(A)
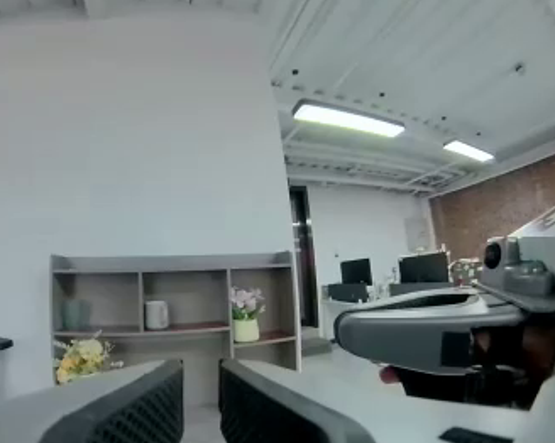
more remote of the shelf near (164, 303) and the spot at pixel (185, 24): spot at pixel (185, 24)
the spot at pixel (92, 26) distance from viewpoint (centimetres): 98.2
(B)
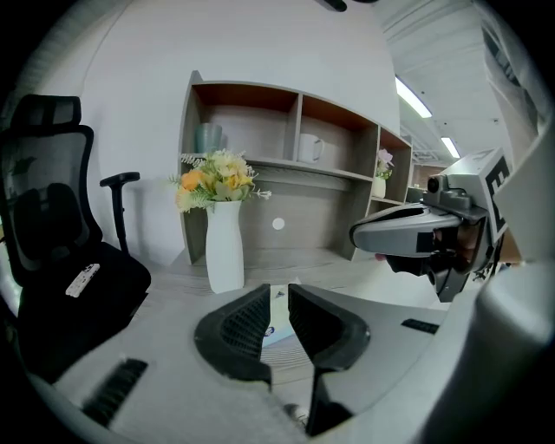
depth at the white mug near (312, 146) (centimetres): 35.2
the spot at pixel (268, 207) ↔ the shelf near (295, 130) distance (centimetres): 28.2
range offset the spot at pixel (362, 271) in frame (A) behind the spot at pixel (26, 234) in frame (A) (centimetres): 285.4
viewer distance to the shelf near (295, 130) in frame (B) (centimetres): 31.6
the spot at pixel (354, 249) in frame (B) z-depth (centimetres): 48.3
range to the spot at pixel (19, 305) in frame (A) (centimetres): 60.5
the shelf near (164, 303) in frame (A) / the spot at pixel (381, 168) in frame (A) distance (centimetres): 443.5
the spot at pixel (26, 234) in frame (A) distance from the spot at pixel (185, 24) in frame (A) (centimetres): 140.4
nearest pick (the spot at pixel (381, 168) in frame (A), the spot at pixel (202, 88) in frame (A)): spot at pixel (202, 88) in frame (A)
